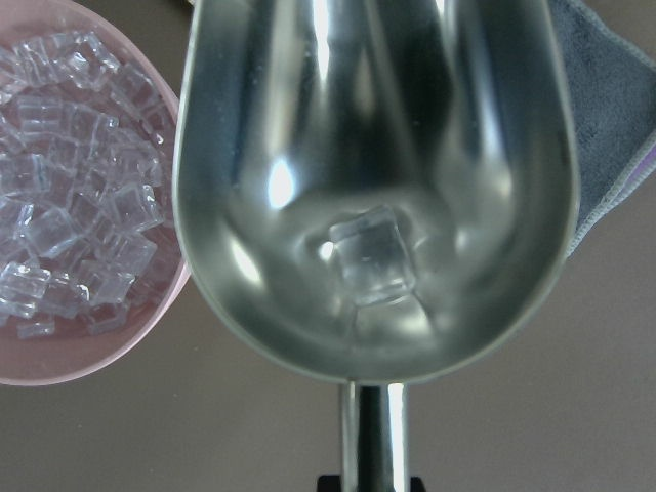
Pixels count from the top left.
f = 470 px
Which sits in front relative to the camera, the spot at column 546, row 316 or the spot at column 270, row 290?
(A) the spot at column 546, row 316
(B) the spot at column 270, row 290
B
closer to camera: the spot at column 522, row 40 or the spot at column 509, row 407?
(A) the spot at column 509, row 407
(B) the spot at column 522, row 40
B
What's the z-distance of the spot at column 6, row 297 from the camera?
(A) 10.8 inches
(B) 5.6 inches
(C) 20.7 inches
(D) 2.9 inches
A
